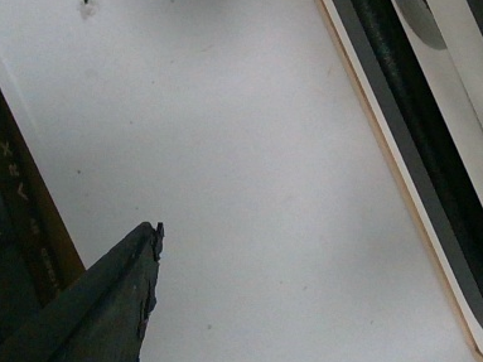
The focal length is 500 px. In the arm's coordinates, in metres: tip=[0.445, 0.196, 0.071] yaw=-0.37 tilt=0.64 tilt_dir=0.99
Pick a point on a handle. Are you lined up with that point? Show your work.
Handle: pixel (421, 120)
Spot straight below the gripper: (268, 187)
Offset right in the picture ~ 0.012 m
Offset up in the picture ~ 0.020 m
Picture right, in the arm's axes = (cos(yaw), sin(yaw)) = (cos(-0.37), sin(-0.37)) = (0.932, -0.362)
Picture up, in the arm's axes = (-sin(yaw), cos(yaw)) = (0.362, 0.932)
Move = offset right * picture right + offset up * picture up = 0.012 * (0.932, -0.362) + 0.020 * (0.362, 0.932) = (0.018, 0.014) m
Target = tip + move = (0.445, 0.196) + (0.018, 0.014) = (0.463, 0.210) m
Distance to move = sqrt(0.018**2 + 0.014**2) = 0.023 m
Lined up (within 0.02 m)? 0.023 >= 0.02, so no
